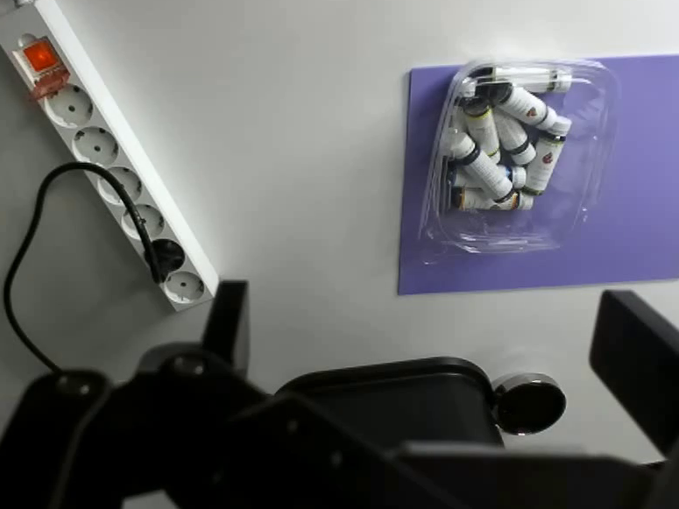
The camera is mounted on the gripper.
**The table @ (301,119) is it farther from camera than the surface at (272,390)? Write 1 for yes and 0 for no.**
0

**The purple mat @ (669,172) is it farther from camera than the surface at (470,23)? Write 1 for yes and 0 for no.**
1

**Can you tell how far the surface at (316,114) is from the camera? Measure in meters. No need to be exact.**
0.60 m

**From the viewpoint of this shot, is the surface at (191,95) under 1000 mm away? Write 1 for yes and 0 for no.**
1

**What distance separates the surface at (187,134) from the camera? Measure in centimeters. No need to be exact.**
59 cm

